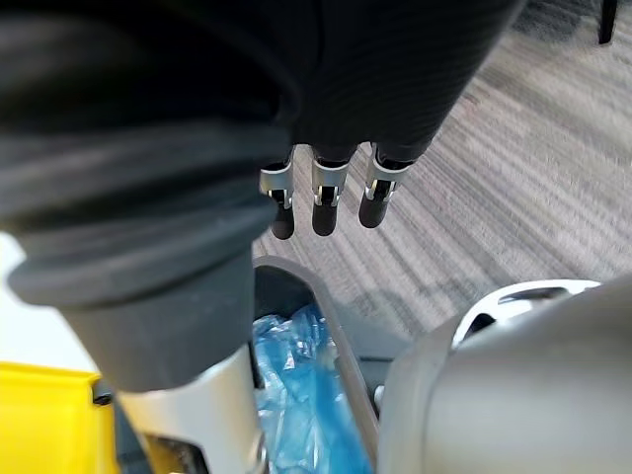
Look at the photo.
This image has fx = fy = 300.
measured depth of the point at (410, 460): 124 mm.
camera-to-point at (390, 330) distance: 567 mm.
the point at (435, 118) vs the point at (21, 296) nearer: The point at (21, 296).
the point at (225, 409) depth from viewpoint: 63 mm.
